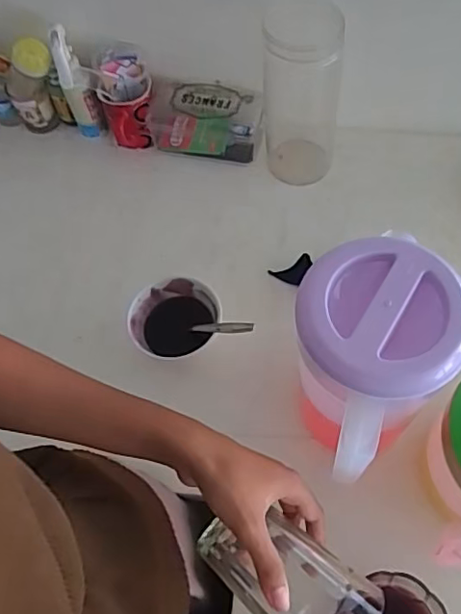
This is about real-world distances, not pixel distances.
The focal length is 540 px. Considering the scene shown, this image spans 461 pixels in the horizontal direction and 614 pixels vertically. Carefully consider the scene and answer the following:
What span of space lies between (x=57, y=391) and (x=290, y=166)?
18.94 inches

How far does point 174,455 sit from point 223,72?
0.529 meters

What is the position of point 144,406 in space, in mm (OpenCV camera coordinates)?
(-57, 71, 400)

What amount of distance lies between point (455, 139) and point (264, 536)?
62.2 cm

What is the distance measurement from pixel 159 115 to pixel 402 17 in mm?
341

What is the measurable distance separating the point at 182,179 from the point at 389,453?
453 millimetres

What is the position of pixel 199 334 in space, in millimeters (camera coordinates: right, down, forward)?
(-28, 28, 587)

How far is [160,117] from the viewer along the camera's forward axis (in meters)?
0.738

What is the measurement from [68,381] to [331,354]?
0.186 m

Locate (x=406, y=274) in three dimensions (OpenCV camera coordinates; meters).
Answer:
(0.132, -0.024, 0.384)

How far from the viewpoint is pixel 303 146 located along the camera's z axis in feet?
2.507

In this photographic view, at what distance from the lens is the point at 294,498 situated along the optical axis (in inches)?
16.06

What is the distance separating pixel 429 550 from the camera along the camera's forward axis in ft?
1.639

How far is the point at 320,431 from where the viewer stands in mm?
559

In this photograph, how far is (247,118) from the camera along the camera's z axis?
719mm

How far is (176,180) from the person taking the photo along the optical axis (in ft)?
2.493

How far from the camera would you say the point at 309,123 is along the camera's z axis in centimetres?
76.5

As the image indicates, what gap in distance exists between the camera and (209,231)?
2.347 ft
